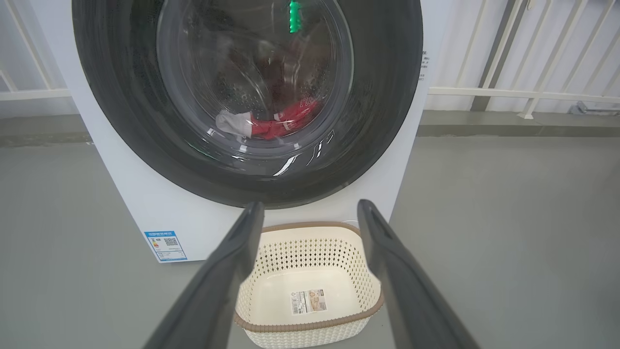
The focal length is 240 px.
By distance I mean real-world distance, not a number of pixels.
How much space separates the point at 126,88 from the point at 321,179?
325mm

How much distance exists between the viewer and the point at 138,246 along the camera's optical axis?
618 mm

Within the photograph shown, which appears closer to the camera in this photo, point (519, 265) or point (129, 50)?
point (129, 50)

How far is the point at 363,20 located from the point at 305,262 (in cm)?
50.6

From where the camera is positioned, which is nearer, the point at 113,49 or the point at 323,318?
the point at 113,49

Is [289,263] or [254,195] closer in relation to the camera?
[254,195]

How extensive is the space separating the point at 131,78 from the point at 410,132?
45.9 cm

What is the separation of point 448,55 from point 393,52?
1138mm

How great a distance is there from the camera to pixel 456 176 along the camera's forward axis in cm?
92.6

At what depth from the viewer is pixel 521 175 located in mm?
933

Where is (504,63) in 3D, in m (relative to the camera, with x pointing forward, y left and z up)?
(1.214, -1.035, 0.567)

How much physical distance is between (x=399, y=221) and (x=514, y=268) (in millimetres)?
300

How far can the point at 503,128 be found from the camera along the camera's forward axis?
1224 mm

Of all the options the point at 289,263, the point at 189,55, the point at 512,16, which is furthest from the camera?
the point at 512,16

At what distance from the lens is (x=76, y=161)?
0.927 metres

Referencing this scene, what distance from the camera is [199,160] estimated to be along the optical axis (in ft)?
1.291

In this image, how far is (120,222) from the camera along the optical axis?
2.239 feet

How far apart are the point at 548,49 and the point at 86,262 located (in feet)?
6.803

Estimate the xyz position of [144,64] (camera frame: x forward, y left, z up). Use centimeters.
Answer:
(32.9, 23.8, 15.2)

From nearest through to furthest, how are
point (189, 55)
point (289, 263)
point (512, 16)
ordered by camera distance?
1. point (189, 55)
2. point (289, 263)
3. point (512, 16)

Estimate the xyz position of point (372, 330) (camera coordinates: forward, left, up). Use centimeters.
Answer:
(46.6, -12.3, -32.1)

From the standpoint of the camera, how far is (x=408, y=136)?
44.1 centimetres

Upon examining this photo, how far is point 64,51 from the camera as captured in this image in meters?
0.303
